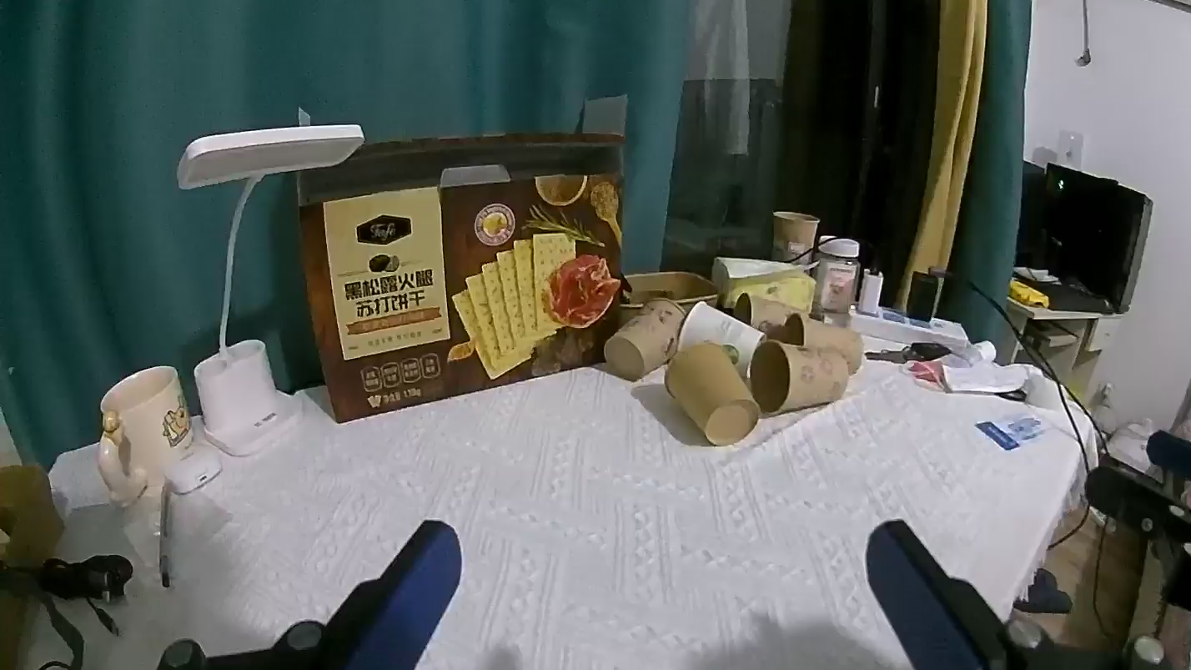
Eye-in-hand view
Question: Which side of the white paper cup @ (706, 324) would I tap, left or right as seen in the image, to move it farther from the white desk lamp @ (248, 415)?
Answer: Left.

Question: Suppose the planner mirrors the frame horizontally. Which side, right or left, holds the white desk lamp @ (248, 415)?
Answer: Right.

